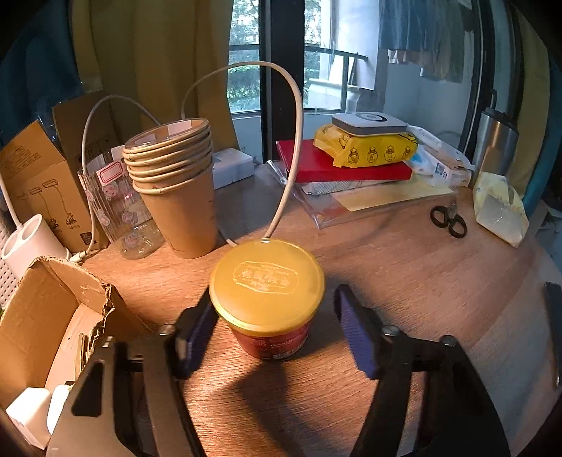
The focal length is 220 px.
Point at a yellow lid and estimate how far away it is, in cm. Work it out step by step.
Position in the image: (266, 288)
Opposite edges: (211, 299), (323, 275)
Size in pixels = √((323 − 211)² + (299 − 275)²) = 115 px
True size ≈ 5.5 cm
Depth = focal length × true size / size in pixels = 220 × 5.5 / 115 = 10.5 cm
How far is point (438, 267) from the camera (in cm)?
17.2
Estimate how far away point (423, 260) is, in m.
0.180
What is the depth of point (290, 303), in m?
0.092
